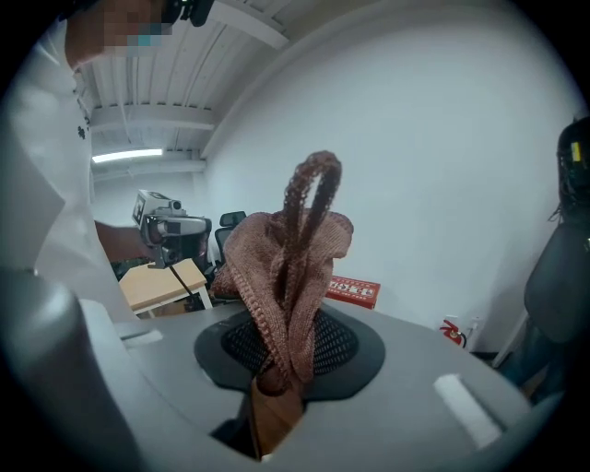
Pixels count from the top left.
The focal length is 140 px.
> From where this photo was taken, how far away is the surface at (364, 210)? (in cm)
72.9 centimetres
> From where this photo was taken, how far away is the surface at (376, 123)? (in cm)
57.5 centimetres
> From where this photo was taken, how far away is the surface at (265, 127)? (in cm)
115.2 centimetres
